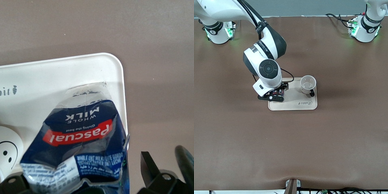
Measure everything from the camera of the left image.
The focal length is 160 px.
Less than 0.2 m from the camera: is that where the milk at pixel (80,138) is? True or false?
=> True
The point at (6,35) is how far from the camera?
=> Around 0.26 m
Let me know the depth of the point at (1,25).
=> Around 0.25 m
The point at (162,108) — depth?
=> Around 0.31 m
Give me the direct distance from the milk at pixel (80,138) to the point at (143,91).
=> Around 0.21 m
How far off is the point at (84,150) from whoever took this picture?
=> Around 0.10 m
